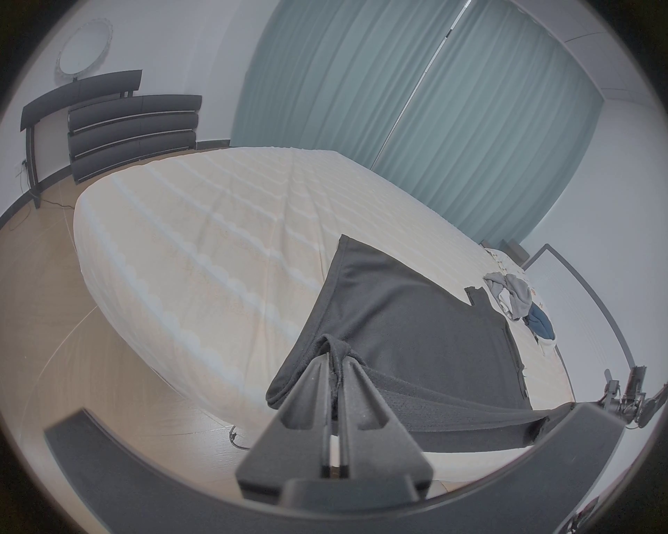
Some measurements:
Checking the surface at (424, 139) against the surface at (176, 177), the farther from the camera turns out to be the surface at (424, 139).
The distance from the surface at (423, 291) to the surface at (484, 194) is 164.4 cm.
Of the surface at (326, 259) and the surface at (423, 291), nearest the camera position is the surface at (326, 259).
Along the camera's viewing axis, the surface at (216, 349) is 14.2 cm out.
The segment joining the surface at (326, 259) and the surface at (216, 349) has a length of 19.9 cm.
